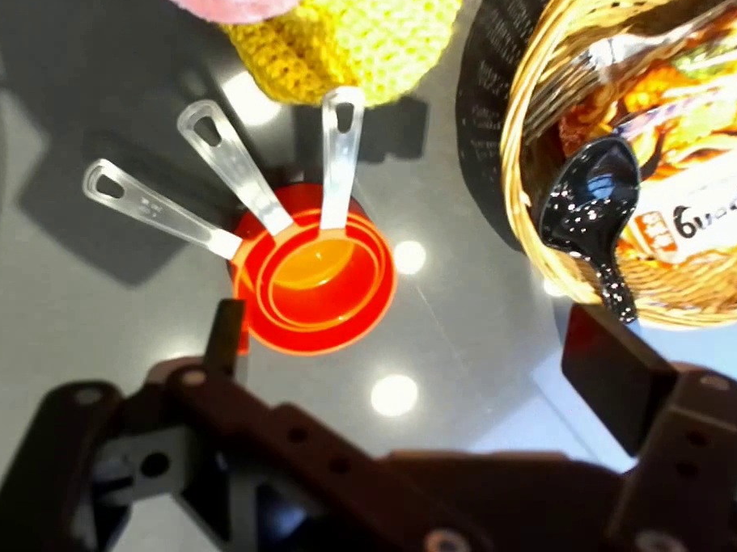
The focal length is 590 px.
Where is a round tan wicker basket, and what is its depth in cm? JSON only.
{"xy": [514, 156], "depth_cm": 27.7}
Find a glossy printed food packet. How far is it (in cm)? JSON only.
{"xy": [729, 204], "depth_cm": 31.7}
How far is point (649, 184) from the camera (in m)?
0.32
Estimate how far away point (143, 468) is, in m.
0.11
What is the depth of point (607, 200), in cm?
30.1
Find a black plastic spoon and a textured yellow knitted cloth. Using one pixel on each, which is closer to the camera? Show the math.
Black plastic spoon: at (592, 197), depth ≈ 30.0 cm
Textured yellow knitted cloth: at (366, 35), depth ≈ 24.9 cm
Comparison: 24.9 < 30.0
Closer to the camera: textured yellow knitted cloth
